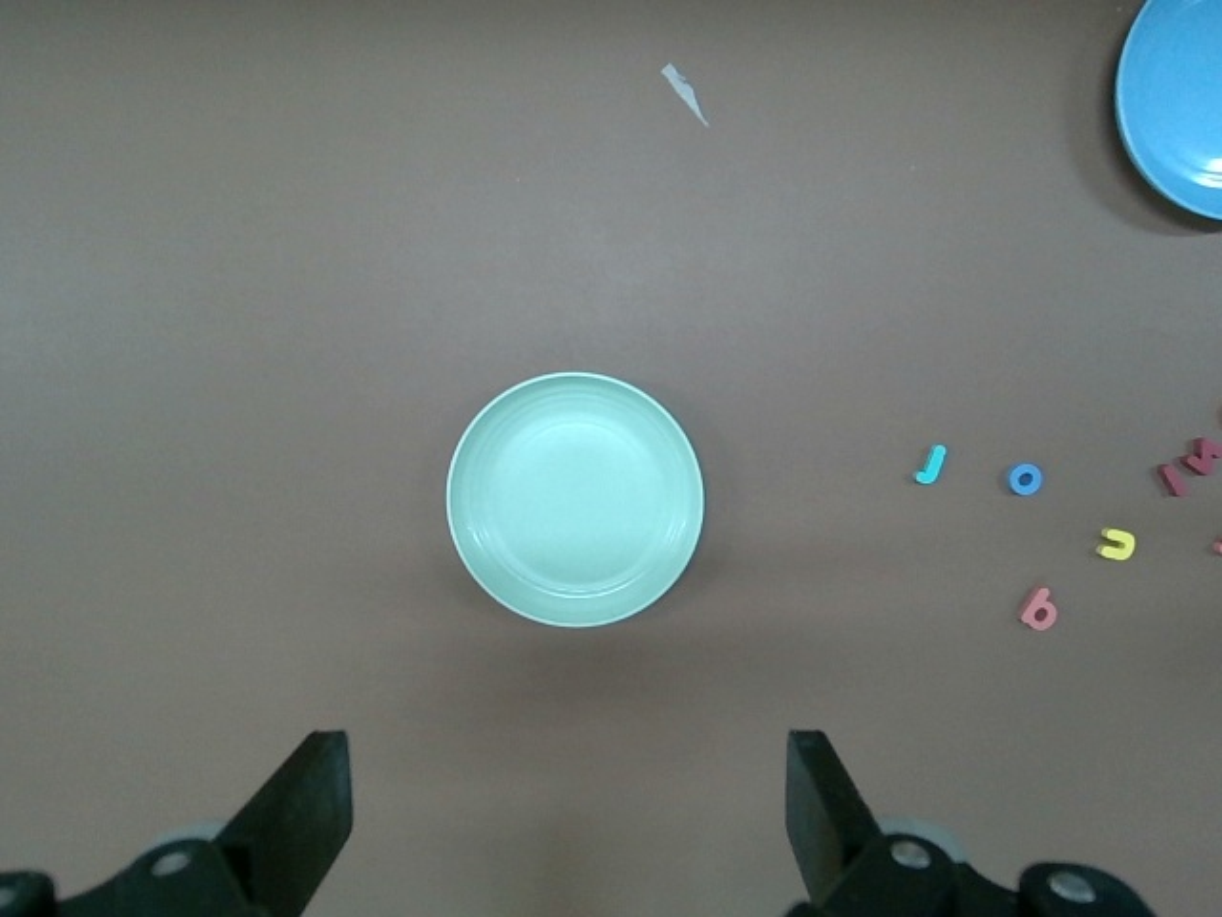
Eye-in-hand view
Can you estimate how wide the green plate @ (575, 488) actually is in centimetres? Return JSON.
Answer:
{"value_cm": 19.5}
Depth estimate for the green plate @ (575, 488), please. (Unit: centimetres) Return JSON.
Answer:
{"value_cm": 58.6}
